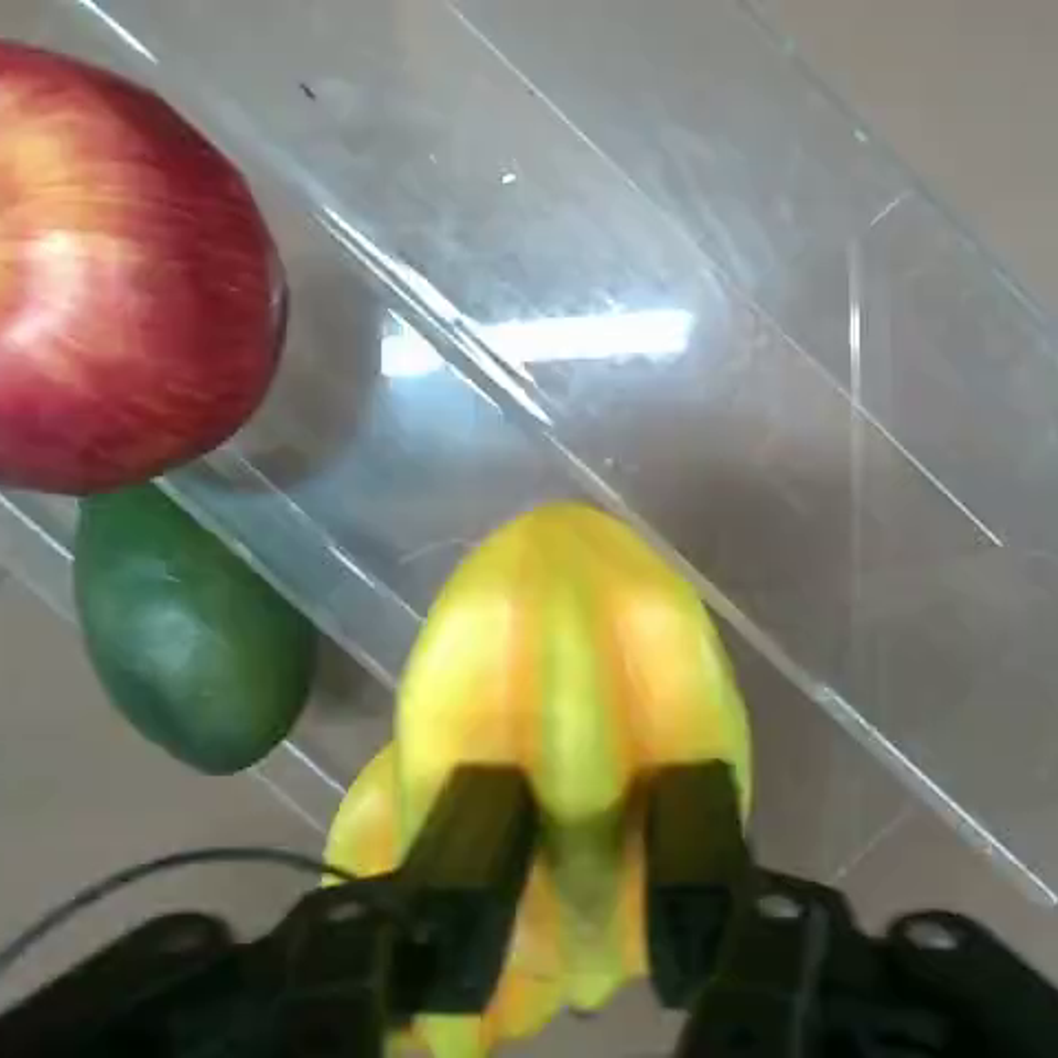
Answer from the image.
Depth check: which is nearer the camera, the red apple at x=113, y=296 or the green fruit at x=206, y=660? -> The red apple.
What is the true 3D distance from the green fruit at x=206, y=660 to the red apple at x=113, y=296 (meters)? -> 0.115 meters.
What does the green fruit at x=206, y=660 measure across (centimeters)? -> 5.1 centimeters.
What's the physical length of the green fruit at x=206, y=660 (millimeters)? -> 77 millimeters.
